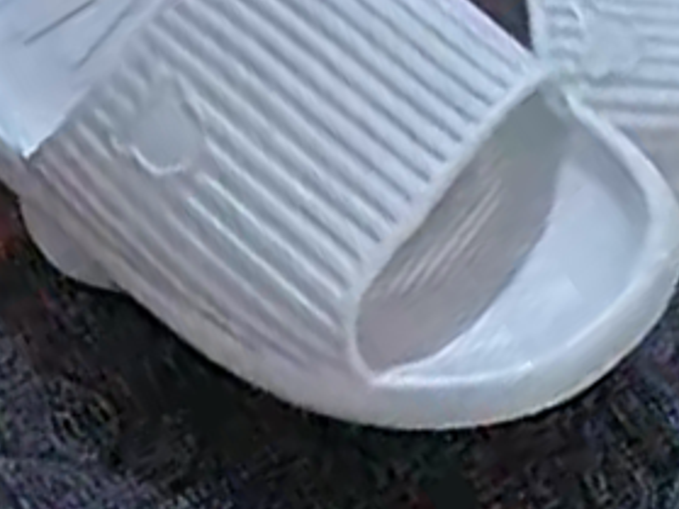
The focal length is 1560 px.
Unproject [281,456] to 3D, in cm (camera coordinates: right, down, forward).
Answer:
(-1.5, 5.3, 41.3)

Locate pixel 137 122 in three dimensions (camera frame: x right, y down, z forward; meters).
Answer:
(-0.050, -0.032, 0.380)

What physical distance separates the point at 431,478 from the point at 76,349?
0.107 meters

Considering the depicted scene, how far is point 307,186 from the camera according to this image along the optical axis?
37.8 centimetres

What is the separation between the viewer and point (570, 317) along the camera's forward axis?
385 mm

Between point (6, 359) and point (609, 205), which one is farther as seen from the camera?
point (6, 359)

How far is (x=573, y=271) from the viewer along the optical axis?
0.390 meters

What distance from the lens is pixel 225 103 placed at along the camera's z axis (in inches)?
14.96

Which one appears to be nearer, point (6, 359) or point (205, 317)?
point (205, 317)

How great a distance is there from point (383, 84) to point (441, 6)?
0.086ft

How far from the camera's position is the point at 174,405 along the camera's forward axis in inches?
16.66

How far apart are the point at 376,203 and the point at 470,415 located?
58mm

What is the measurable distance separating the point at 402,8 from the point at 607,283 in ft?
0.280

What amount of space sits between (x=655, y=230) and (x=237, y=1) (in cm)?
11.9

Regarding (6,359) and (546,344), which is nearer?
(546,344)

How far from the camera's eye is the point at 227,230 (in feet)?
1.259

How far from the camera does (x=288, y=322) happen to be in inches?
15.05

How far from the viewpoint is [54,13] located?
450mm

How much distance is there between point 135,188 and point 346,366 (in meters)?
0.069

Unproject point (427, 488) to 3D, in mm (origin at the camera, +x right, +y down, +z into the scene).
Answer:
(23, 60, 408)

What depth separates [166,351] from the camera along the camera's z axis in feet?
1.431
